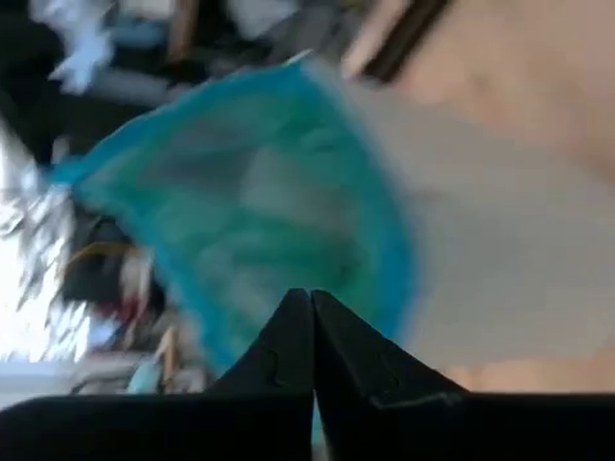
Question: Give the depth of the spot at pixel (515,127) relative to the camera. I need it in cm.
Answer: It's roughly 48.5 cm from the lens.

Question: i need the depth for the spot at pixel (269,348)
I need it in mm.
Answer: Around 69 mm.

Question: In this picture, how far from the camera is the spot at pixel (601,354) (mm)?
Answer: 373 mm, roughly.

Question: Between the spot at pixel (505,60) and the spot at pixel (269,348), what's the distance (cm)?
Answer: Straight line: 55.2 cm.

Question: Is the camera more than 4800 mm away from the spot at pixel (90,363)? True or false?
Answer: false

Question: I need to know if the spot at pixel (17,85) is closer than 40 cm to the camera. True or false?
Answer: true

